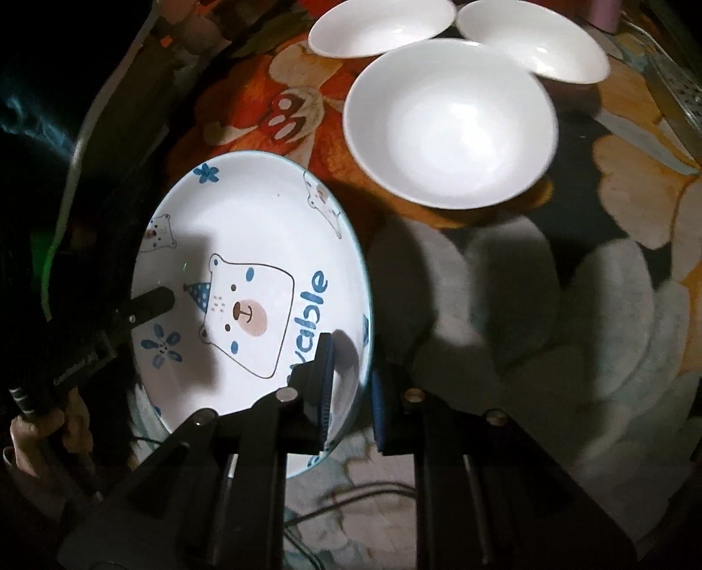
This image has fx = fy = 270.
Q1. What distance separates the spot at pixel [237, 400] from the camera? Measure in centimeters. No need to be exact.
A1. 15 cm or so.

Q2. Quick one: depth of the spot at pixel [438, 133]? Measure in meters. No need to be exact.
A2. The depth is 0.13 m.

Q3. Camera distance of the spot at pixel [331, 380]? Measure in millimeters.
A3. 97 mm or so.

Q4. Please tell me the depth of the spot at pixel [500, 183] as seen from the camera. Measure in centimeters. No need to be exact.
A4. 11 cm.

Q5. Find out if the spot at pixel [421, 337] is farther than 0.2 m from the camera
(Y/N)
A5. N

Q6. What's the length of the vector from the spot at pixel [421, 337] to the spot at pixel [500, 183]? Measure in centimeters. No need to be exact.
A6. Approximately 9 cm.

